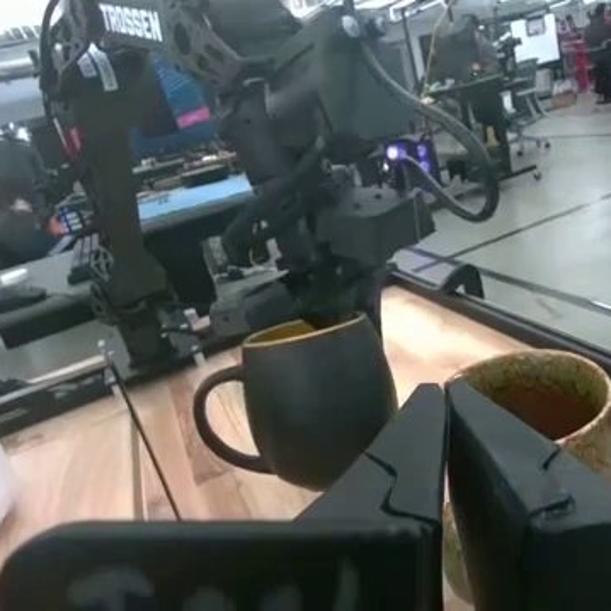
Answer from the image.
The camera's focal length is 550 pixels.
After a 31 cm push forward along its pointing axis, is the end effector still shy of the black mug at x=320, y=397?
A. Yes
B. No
B. No
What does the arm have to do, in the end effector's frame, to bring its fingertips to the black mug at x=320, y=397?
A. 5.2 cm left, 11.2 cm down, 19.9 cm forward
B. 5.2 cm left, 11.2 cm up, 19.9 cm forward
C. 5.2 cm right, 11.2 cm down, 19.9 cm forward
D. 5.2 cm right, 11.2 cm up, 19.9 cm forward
A. 5.2 cm left, 11.2 cm down, 19.9 cm forward
